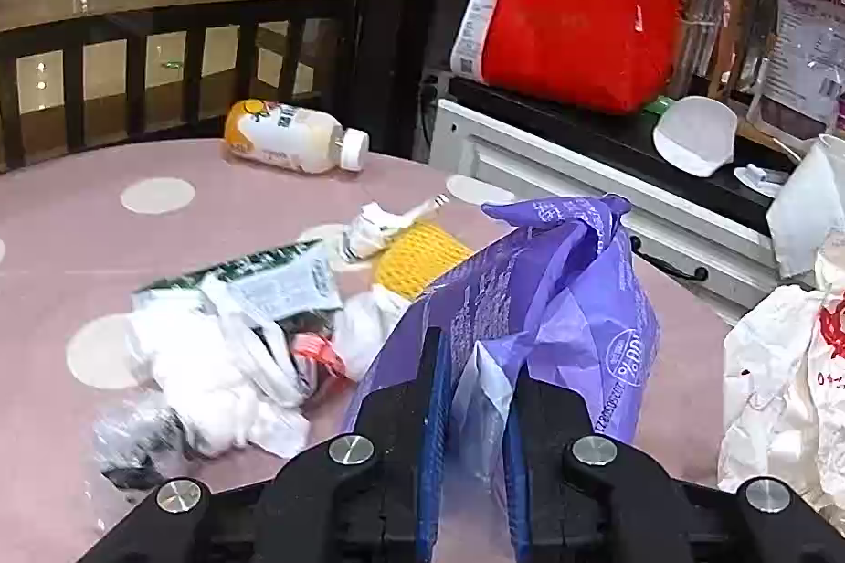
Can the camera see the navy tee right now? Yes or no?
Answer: No.
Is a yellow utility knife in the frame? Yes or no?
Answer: No.
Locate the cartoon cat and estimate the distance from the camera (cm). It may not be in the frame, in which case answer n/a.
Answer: n/a
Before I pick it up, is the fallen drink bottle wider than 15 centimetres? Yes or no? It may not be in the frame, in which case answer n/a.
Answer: No.
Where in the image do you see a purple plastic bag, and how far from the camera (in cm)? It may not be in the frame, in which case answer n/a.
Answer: (548, 293), 11.2 centimetres
